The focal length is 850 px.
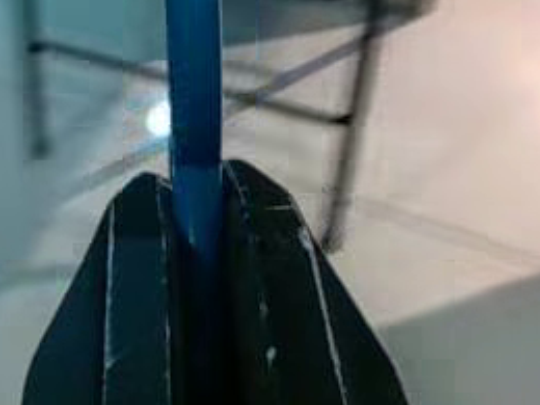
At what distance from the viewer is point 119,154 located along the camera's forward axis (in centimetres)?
107.1

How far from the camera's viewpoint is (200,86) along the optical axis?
92 millimetres

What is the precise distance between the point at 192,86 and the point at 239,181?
0.01 meters

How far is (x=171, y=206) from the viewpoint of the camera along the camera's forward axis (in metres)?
0.09

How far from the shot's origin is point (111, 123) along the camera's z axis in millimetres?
1100

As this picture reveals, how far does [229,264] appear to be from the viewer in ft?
0.28

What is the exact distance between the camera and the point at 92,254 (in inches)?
3.30

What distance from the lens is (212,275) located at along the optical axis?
0.09 m

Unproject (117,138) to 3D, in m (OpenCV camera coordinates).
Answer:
(-0.197, -0.083, 1.086)

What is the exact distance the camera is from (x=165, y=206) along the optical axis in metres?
0.09

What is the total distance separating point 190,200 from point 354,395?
27 mm

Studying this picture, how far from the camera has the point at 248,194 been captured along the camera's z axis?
92mm

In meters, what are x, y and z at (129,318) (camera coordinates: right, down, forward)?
(-0.012, 0.010, 0.074)

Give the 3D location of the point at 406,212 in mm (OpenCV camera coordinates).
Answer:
(152, 9, 1027)
